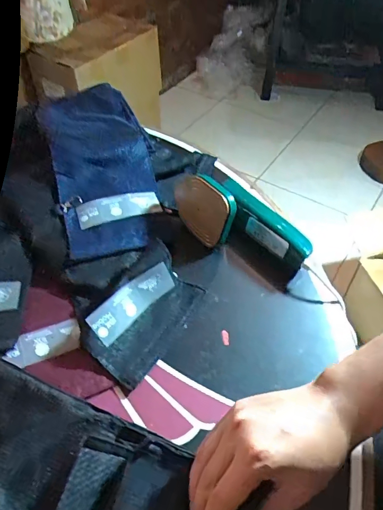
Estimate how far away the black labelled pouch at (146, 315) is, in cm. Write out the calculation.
Opposite edges: (80, 343), (170, 256)
True span across the view ≈ 14.2 cm
Apparent span = √((170 - 80)² + (343 - 256)²) = 125 px
Focal length ≈ 410 px
Depth = focal length · true span / apparent span = 410 · 14.2 / 125 = 46.6 cm
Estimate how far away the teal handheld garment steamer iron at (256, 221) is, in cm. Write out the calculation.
Opposite edges: (176, 183), (296, 273)
True span across the view ≈ 19.2 cm
Apparent span = √((296 - 176)² + (273 - 183)²) = 150 px
Depth = focal length · true span / apparent span = 410 · 19.2 / 150 = 52.5 cm
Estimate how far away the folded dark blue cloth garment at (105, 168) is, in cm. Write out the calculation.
Opposite edges: (85, 89), (121, 252)
True span across the view ≈ 24.4 cm
Apparent span = √((121 - 85)² + (252 - 89)²) = 167 px
Depth = focal length · true span / apparent span = 410 · 24.4 / 167 = 59.9 cm
